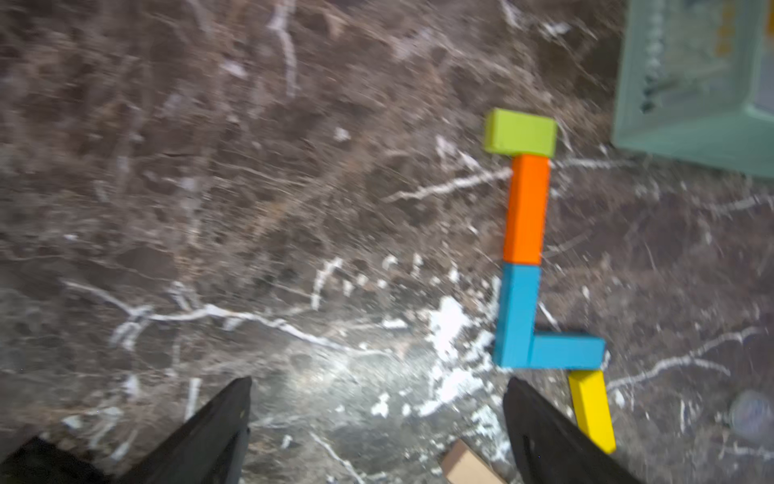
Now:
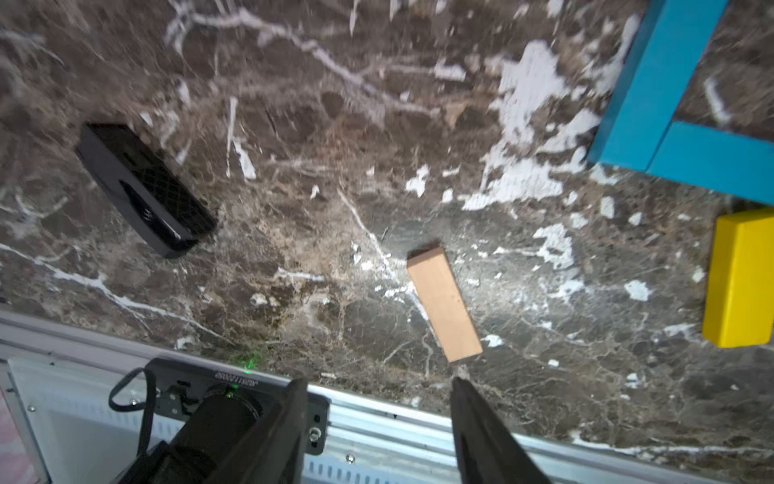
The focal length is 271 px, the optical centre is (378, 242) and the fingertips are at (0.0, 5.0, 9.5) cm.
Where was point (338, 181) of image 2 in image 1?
[310, 425]
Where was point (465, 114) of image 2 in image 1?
[409, 349]
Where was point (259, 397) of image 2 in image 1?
out of view
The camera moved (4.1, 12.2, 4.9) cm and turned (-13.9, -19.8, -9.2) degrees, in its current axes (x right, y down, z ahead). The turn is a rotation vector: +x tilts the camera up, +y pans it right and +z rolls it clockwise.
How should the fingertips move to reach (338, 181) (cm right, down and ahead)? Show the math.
Same point in image 1: (310, 425)
Lens distortion: small, but non-square pixels can throw off triangulation
Depth by eye ≈ 20.9 cm
Right of the camera ≈ -3.1 cm
Down from the camera ≈ -4.4 cm
From the fingertips = (right, down, depth) - fingertips = (-3.1, -4.4, 20.9) - (0.0, 5.0, 9.5) = (-3.1, -9.4, 11.4) cm
Between the fingers? no
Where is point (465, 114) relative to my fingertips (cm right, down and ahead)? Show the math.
Same point in image 1: (409, 349)
Lens distortion: small, but non-square pixels can throw off triangulation
Depth by eye ≈ 18.5 cm
Right of the camera ≈ 5.9 cm
Down from the camera ≈ -8.1 cm
From the fingertips = (right, down, depth) - fingertips = (5.9, -8.1, 18.5) - (0.0, 5.0, 9.5) = (5.9, -13.1, 9.0) cm
Between the fingers? no
